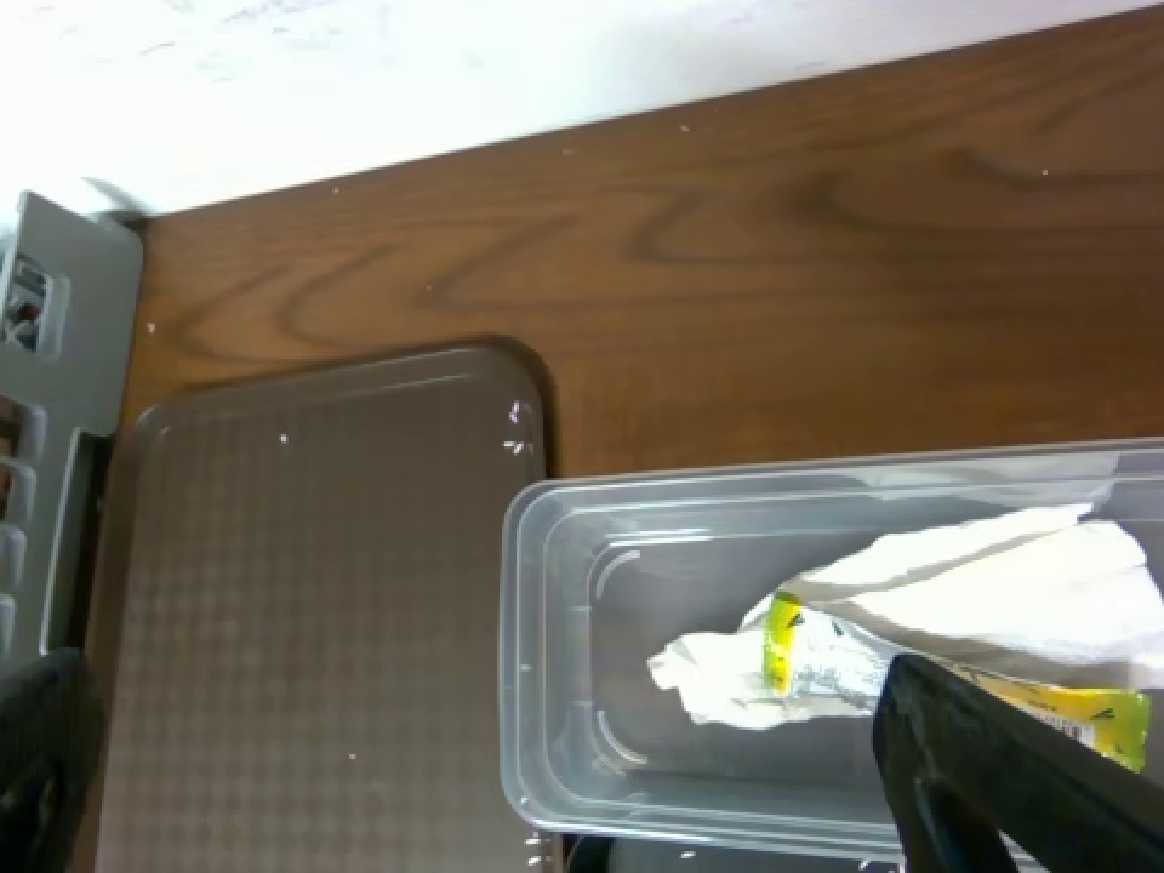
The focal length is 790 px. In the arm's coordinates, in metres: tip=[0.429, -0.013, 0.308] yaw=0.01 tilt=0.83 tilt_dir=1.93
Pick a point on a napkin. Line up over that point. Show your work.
Napkin: at (1019, 595)
Spot straight below the gripper: (708, 715)
Error right in the picture: about 0.129 m
Error up in the picture: about 0.047 m
Picture right, in the arm's axes = (cos(yaw), sin(yaw)) = (cos(0.01), sin(0.01)) = (1.000, 0.010)
Picture up, in the arm's axes = (-sin(yaw), cos(yaw)) = (-0.010, 1.000)
Move = error right * picture right + error up * picture up = 0.129 * (1.000, 0.010) + 0.047 * (-0.010, 1.000) = (0.129, 0.048) m
Target = tip + move = (0.429, -0.013) + (0.129, 0.048) = (0.558, 0.035) m
Length of the move = sqrt(0.129^2 + 0.048^2) = 0.138 m
Already lined up (within 0.02 m)? 0.138 >= 0.02, so no
